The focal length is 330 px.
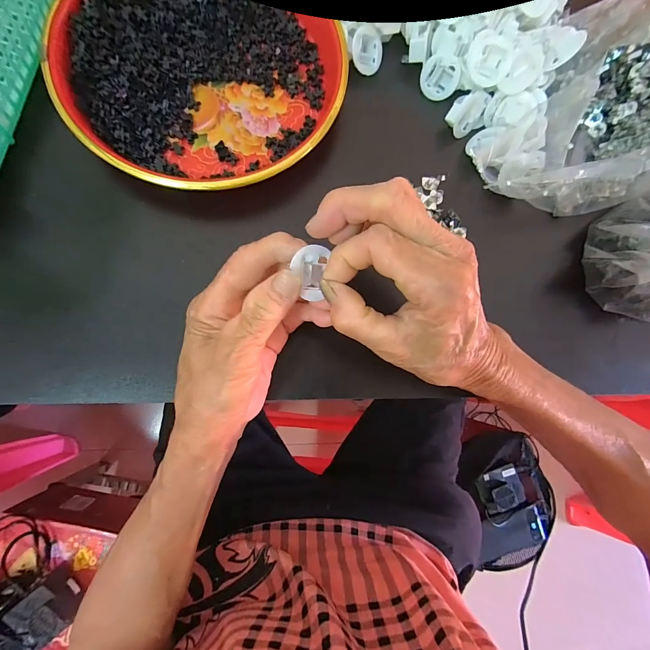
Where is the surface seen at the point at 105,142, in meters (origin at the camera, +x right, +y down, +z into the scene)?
(-0.161, -0.134, 0.243)

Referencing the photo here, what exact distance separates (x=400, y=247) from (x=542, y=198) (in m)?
0.197

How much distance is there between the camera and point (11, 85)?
236 millimetres

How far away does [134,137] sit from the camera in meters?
0.249

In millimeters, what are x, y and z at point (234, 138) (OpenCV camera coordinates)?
(-74, -152, 270)

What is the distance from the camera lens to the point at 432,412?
1.587 feet

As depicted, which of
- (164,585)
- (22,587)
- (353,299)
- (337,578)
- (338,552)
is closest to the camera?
(353,299)

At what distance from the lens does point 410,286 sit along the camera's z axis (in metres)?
0.161

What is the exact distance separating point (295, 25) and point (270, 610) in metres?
0.486

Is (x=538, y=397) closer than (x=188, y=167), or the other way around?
(x=538, y=397)

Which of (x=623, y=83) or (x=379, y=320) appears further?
(x=623, y=83)

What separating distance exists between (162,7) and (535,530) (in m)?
0.922

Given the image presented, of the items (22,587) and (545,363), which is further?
(22,587)

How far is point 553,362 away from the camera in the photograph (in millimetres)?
330

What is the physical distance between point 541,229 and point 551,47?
14.5cm

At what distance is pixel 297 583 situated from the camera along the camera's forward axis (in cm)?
26.7

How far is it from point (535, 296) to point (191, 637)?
0.436 m

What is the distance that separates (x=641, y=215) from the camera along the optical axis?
0.268 metres

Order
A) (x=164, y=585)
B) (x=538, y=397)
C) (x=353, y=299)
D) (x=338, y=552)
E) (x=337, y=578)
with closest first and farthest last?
(x=353, y=299) → (x=538, y=397) → (x=164, y=585) → (x=337, y=578) → (x=338, y=552)

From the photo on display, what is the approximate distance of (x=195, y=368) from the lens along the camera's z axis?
0.618 feet

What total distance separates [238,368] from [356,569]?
0.249m

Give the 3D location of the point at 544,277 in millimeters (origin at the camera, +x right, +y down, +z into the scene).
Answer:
(214, -47, 324)

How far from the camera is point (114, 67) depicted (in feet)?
0.794
